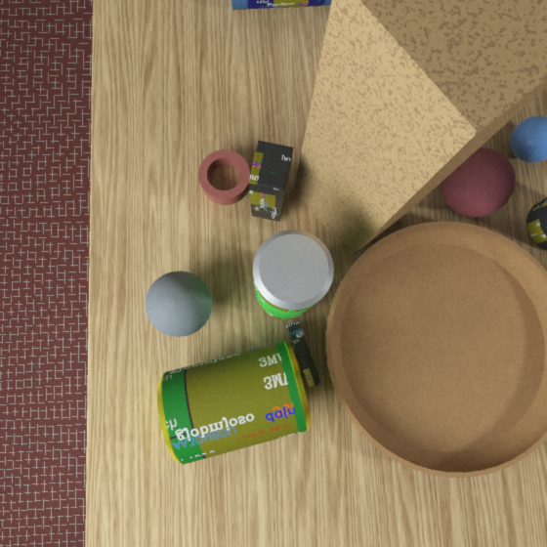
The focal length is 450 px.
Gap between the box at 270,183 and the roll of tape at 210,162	0.8 cm
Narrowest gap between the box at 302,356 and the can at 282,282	0.4 cm
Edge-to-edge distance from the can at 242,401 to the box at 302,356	0.5 cm
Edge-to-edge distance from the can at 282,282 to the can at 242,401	2.0 cm
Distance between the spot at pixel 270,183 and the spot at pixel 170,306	12.5 cm
